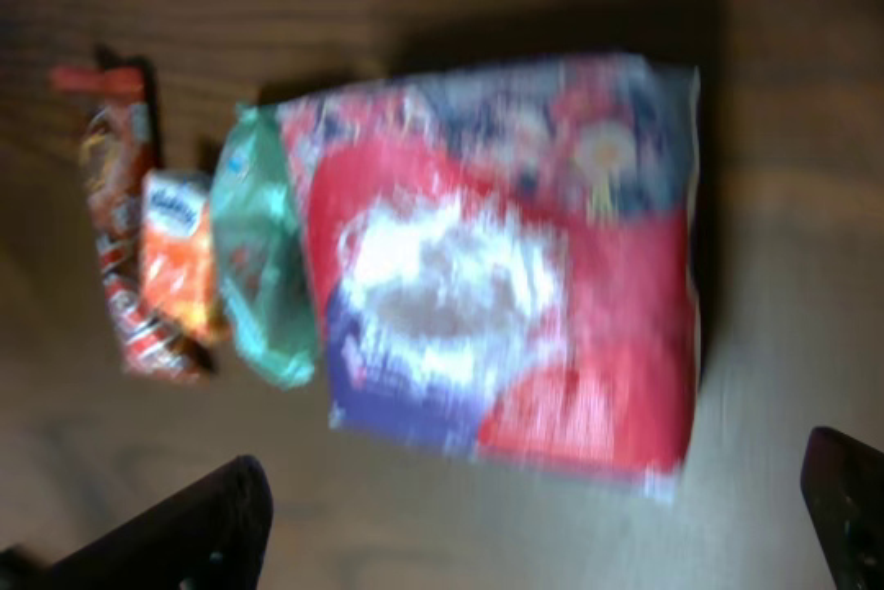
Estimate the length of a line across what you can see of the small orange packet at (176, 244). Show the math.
True size ~ 7.9 cm
Edge pixels: (168, 170), (187, 333)
Size in pixels = sqrt((187 - 168)**2 + (333 - 170)**2) = 164 px
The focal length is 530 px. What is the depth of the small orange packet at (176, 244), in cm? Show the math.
Distance = focal length * true size / size in pixels = 530 * 7.9 / 164 = 25.5 cm
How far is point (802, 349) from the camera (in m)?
0.175
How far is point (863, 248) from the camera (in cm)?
16.1
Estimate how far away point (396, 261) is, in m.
0.160
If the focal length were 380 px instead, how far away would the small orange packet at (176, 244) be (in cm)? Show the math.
Distance = focal length * true size / size in pixels = 380 * 7.9 / 164 = 18.3 cm
